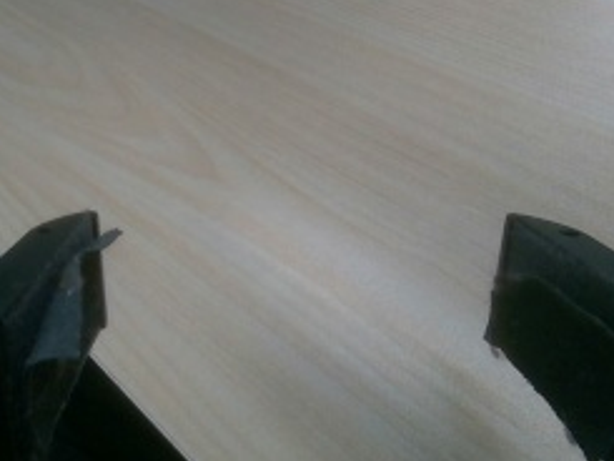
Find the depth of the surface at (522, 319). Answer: 9.1 centimeters.
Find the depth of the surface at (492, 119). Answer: 17.0 centimeters.
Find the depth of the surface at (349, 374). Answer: 13.6 centimeters.
